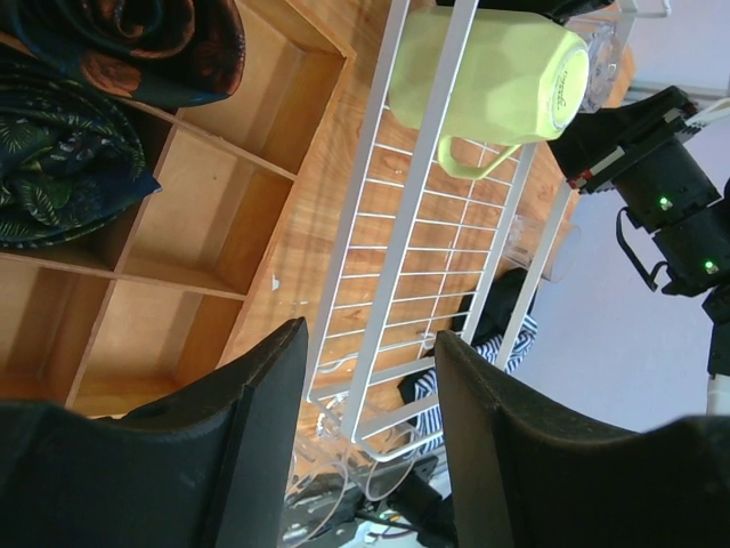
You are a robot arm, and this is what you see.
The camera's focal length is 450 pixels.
- the surface at (637, 328) farther than the yellow-green mug at (491, 74) by (millimeters): 544
- direct distance the wooden compartment tray at (218, 206)–the surface at (603, 317) (millimeters): 770
- viewer distance to the surface at (89, 434) (millimeters): 41
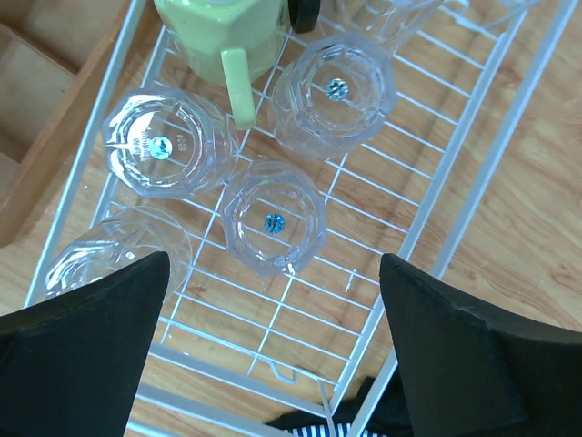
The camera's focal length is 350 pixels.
- direct distance the yellow-green mug at (223, 32)–the rack at (439, 180) (millimeters): 216
- viewer distance to the surface at (96, 316) (millimeters): 94
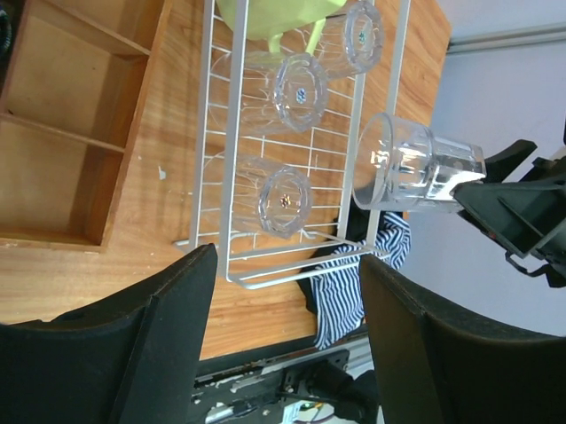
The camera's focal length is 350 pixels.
- direct distance the brown wooden compartment tray at (71, 115)–the held tumbler at (416, 162) (millimeters): 286
- viewer distance to the brown wooden compartment tray at (71, 115) (millimeters): 293
